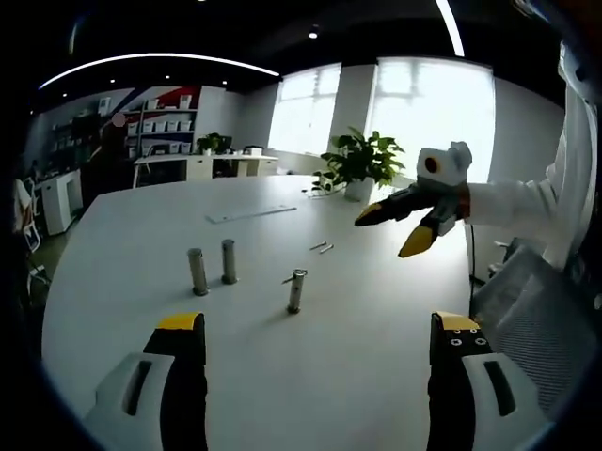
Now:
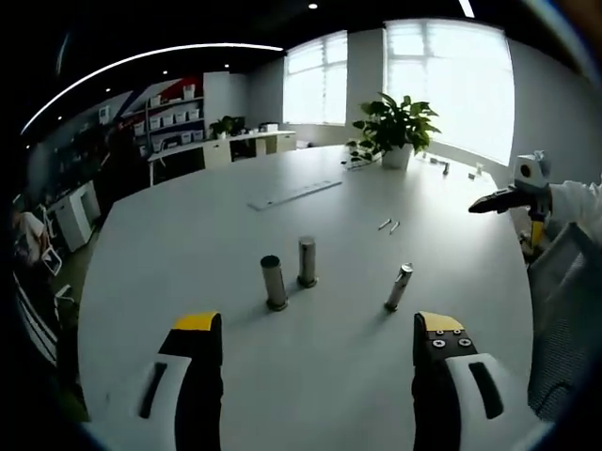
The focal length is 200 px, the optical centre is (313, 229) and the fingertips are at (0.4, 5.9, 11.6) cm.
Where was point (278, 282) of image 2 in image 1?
[200, 271]
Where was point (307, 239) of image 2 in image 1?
[227, 240]
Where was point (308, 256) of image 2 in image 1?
[228, 256]
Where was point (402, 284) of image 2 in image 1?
[295, 287]
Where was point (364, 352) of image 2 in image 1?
[256, 340]
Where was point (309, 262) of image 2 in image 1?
[229, 261]
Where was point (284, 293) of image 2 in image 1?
[205, 281]
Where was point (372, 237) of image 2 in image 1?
[302, 254]
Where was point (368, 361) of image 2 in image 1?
[257, 347]
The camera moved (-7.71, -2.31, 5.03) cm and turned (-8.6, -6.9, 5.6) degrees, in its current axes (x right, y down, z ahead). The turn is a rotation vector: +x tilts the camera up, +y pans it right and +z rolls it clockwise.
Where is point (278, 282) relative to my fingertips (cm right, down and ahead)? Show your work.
Same point in image 1: (200, 271)
Lens distortion: too large to triangulate
Depth by eye ≈ 19.3 cm
Right of the camera ≈ -3.6 cm
Down from the camera ≈ 5.4 cm
From the fingertips = (right, down, depth) − fingertips = (-3.6, 5.4, 19.3) − (0.4, 5.9, 11.6) = (-4.0, -0.5, 7.7) cm
If I closed now, would that point be between the fingertips? no
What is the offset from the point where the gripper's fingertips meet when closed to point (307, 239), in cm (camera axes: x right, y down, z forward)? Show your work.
Same point in image 1: (227, 240)
Lens distortion: too large to triangulate
Depth by eye ≈ 22.0 cm
Right of the camera = (x − centre x) × depth / focal length = (307 − 313) × 22.0 / 200 = -0.7 cm
Down from the camera = (y − centre y) × depth / focal length = (239 − 229) × 22.0 / 200 = 1.1 cm
From the fingertips = (right, down, depth) − fingertips = (-0.7, 1.1, 22.0) − (0.4, 5.9, 11.6) = (-1.1, -4.8, 10.4) cm
If I closed now, would that point be between the fingertips? no
